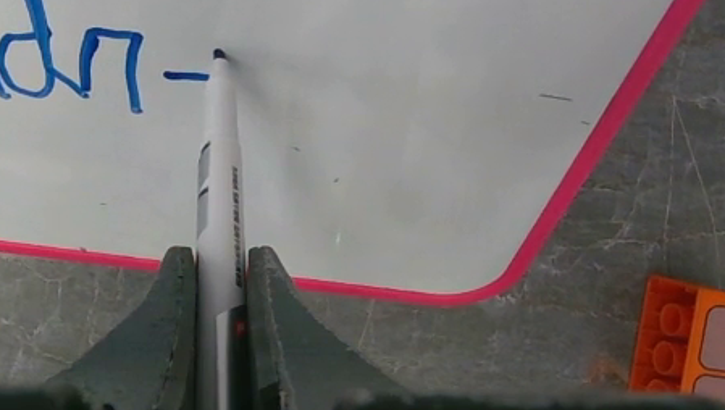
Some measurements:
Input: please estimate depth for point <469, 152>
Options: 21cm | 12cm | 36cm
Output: 21cm
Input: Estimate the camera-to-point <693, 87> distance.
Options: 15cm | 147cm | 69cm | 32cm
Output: 32cm
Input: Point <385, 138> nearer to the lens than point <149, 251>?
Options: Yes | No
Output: Yes
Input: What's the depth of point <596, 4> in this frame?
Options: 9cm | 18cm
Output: 18cm
